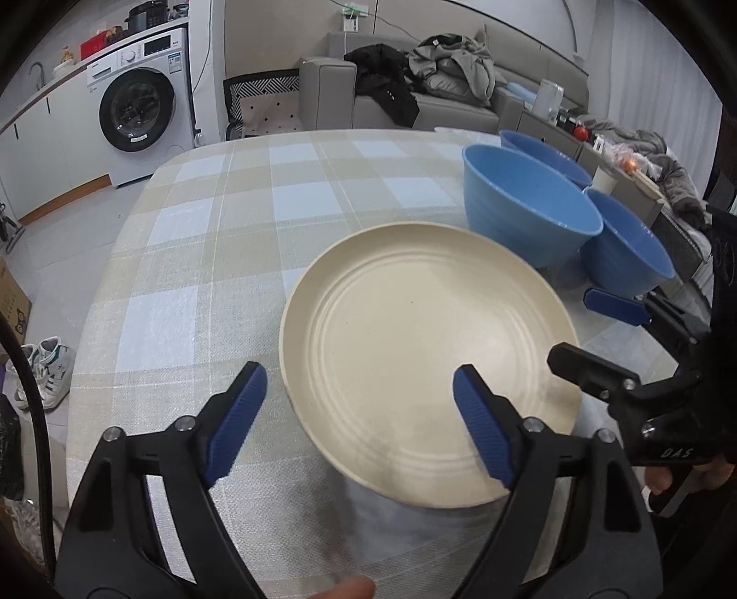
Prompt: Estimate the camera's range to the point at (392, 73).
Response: 154.8 centimetres

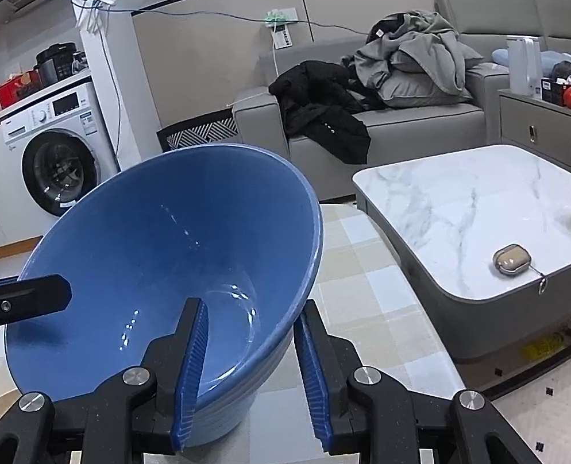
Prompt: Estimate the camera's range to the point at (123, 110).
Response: 165.5 centimetres

